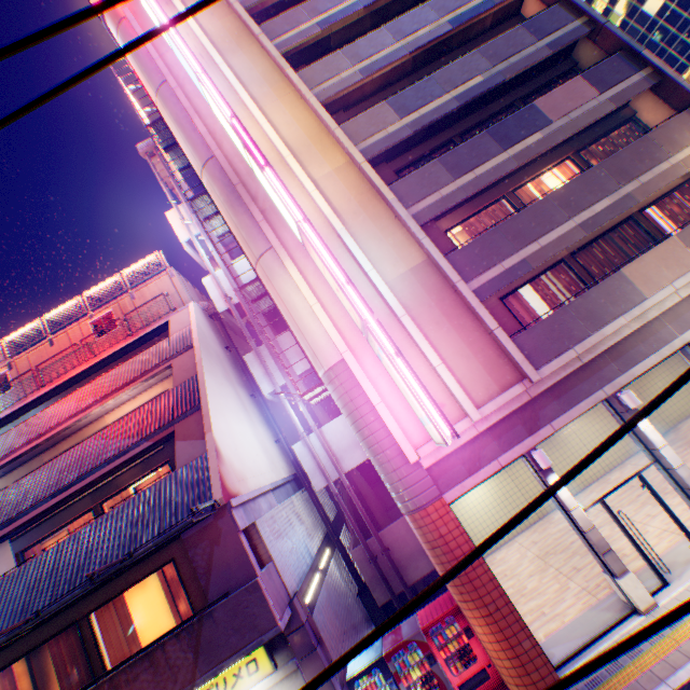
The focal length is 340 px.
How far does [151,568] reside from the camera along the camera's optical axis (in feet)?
31.3

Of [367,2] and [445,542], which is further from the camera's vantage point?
[367,2]

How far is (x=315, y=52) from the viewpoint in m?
14.8

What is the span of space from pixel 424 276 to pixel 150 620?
12782 millimetres

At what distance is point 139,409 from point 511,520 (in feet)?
45.5

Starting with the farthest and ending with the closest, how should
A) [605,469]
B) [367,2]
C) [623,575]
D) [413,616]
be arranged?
[605,469]
[367,2]
[413,616]
[623,575]

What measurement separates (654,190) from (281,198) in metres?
11.4

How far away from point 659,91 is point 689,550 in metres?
14.6

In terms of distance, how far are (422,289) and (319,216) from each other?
14.0ft

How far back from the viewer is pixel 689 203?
12.2 m

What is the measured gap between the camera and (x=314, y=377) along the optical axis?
1853 cm

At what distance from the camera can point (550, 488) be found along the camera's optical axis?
1.60 metres

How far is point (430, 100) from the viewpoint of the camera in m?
12.3

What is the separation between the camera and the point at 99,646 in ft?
30.4

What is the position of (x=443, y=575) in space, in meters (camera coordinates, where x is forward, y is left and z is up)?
(1.58, -0.45, -1.06)

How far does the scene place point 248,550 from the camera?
844 centimetres

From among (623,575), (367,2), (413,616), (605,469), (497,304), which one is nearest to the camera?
(623,575)

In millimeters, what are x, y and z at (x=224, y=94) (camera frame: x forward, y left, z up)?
(13391, 4666, 9729)

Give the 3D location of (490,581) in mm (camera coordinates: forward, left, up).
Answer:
(8430, -3543, -5782)

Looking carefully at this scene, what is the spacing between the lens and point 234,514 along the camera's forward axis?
28.3ft

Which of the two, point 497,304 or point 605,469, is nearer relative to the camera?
point 497,304

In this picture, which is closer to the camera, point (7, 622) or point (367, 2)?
point (7, 622)

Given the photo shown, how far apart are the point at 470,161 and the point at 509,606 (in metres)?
12.8
